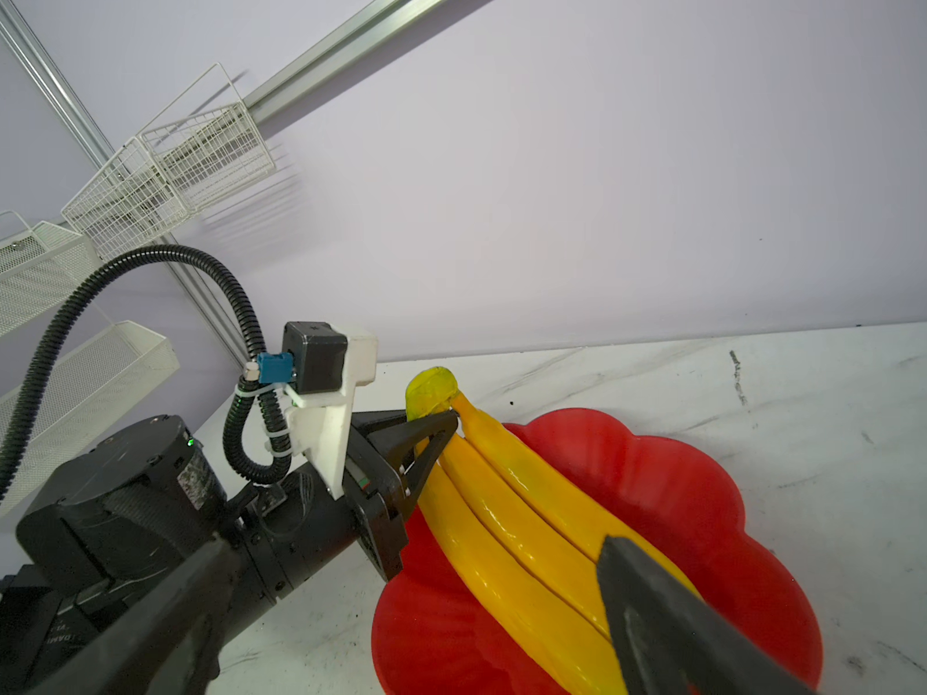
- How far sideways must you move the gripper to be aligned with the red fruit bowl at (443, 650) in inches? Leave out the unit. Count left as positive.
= -1.0
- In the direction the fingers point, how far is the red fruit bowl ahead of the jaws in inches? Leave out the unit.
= 3.5
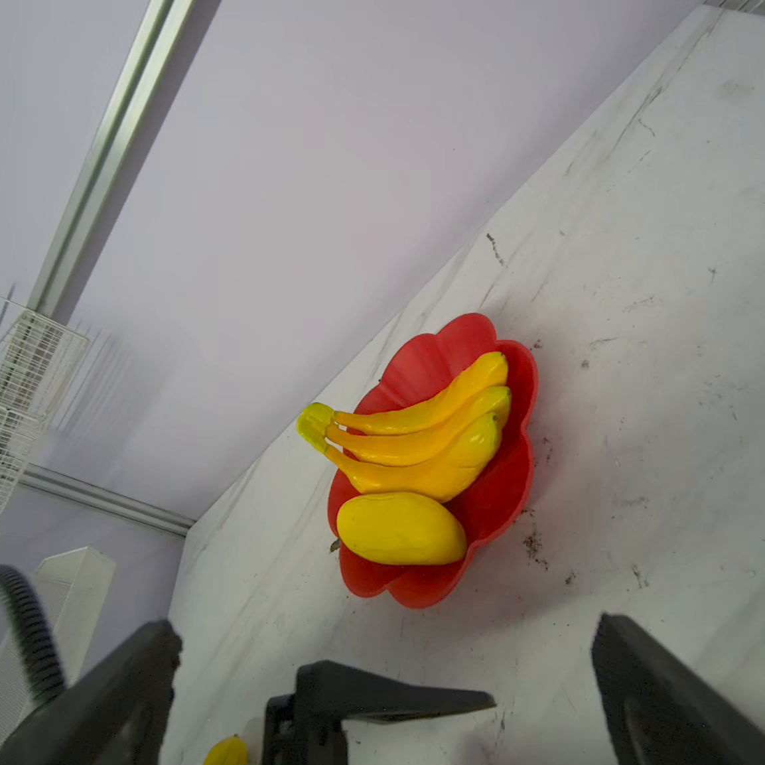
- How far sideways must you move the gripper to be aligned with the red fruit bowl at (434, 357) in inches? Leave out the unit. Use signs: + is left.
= -2.4
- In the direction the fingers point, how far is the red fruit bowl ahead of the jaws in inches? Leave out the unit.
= 14.3
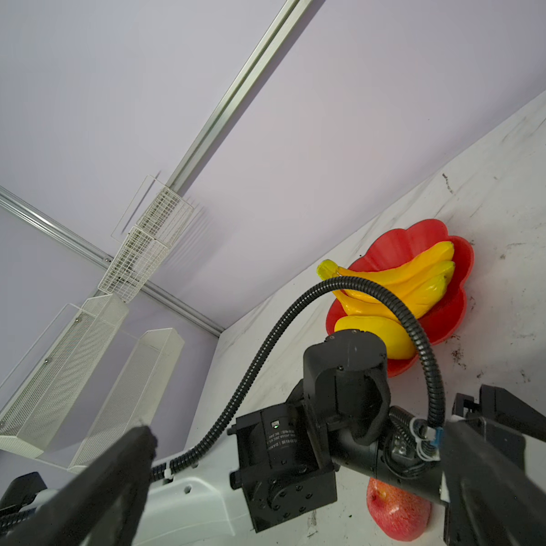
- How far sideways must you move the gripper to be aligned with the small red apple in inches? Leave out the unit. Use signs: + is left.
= -4.1
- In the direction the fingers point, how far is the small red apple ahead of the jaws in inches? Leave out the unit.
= 3.9
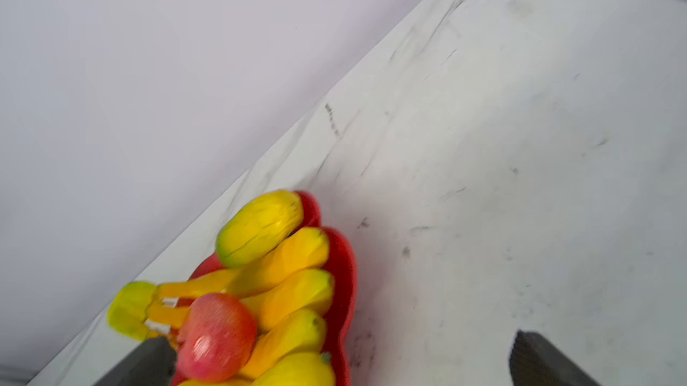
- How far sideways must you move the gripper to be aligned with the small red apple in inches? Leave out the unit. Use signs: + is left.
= +3.5
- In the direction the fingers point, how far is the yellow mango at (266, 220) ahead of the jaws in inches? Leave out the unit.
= 7.3
